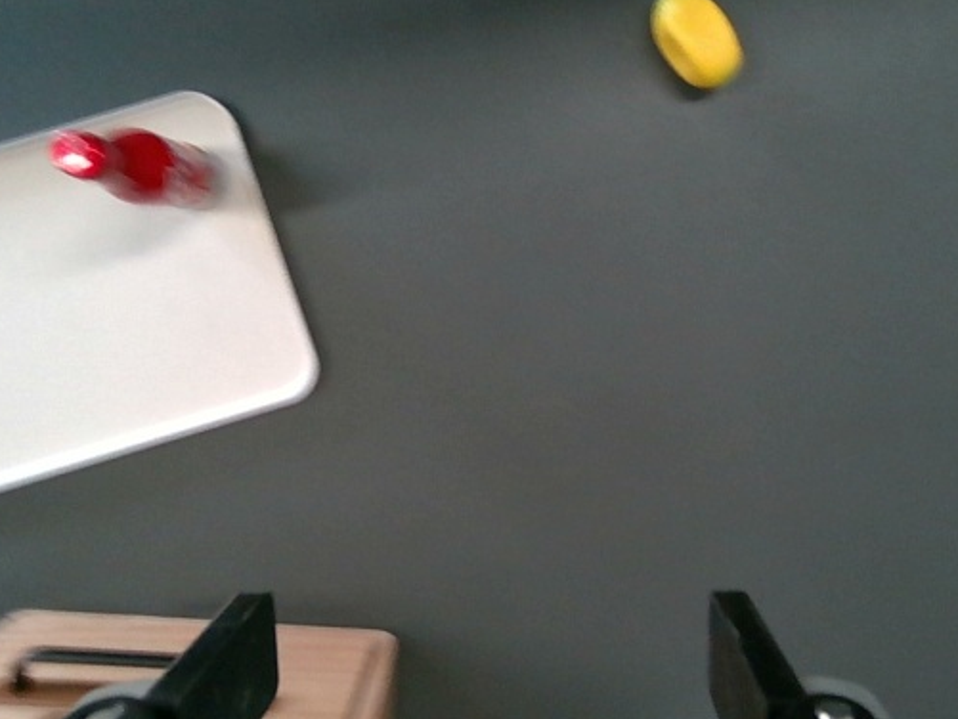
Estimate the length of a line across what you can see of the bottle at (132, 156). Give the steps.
Physical size ~ 5.0 cm
Opposite edges: (129, 201), (134, 128)
Size in pixels = sqrt((134 - 129)**2 + (201 - 128)**2) = 73 px
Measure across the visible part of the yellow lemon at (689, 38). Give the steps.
Physical size ~ 5.7 cm
Opposite edges: (663, 57), (725, 15)
Size in pixels = sqrt((725 - 663)**2 + (57 - 15)**2) = 75 px
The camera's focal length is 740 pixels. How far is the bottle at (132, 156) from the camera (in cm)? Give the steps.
Depth = focal length * physical size / size in pixels = 740 * 5.0 / 73 = 50.7 cm
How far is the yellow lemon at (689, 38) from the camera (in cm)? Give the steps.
Depth = focal length * physical size / size in pixels = 740 * 5.7 / 75 = 56.2 cm
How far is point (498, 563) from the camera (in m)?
0.677
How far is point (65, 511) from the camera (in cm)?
63.8
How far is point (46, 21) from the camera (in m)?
0.582
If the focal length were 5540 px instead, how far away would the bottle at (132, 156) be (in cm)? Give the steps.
Depth = focal length * physical size / size in pixels = 5540 * 5.0 / 73 = 379.5 cm
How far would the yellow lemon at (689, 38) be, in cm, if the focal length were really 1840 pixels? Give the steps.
Depth = focal length * physical size / size in pixels = 1840 * 5.7 / 75 = 139.8 cm
